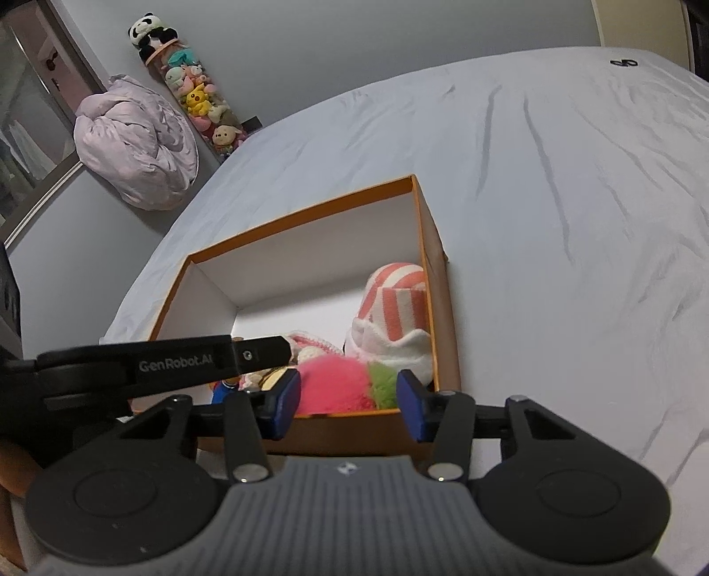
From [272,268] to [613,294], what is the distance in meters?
0.361

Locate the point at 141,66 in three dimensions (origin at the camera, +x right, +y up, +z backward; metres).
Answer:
(-1.250, 1.391, -1.285)

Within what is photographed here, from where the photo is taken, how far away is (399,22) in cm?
121.4

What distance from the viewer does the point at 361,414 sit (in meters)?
0.159

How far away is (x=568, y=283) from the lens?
0.863ft

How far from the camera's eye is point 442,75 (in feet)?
2.550

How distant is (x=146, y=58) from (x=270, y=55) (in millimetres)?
778

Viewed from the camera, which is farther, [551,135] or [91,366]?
[551,135]

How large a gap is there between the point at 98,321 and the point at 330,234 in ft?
4.600

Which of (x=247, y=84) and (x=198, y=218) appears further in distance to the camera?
(x=247, y=84)

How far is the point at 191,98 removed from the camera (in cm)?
150.3

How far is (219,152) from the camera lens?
5.927 feet

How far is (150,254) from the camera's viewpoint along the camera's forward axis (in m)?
1.452

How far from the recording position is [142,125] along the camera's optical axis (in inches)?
47.38

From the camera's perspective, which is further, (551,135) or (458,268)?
(551,135)

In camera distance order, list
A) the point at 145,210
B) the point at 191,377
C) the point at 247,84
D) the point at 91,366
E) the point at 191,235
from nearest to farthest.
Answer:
the point at 91,366 < the point at 191,377 < the point at 191,235 < the point at 145,210 < the point at 247,84

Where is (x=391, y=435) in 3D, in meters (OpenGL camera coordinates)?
(0.022, -0.076, -0.175)

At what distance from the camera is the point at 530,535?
37 mm

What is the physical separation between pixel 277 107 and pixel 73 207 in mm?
1281

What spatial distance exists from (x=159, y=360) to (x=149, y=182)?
1.572 meters

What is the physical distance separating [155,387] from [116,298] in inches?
60.94

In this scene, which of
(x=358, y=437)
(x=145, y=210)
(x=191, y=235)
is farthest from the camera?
(x=145, y=210)

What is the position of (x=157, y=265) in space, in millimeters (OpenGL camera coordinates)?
(-477, 88, -711)
